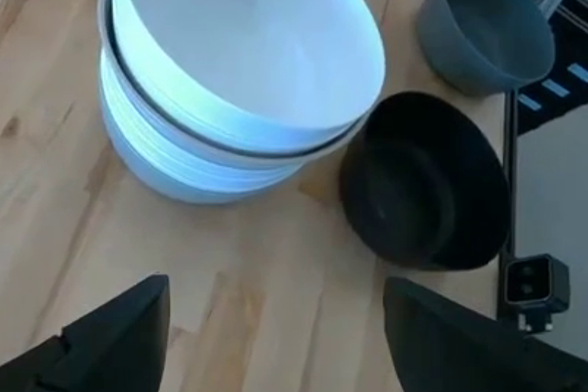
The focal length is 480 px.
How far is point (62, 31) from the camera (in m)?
0.37
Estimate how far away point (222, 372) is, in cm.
33.9
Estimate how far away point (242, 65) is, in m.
0.26
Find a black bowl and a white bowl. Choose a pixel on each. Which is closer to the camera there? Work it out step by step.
Black bowl: pixel (424, 181), depth ≈ 47.3 cm
White bowl: pixel (251, 44), depth ≈ 27.1 cm
Compare the depths: 27.1 < 47.3
Closer to the camera: white bowl
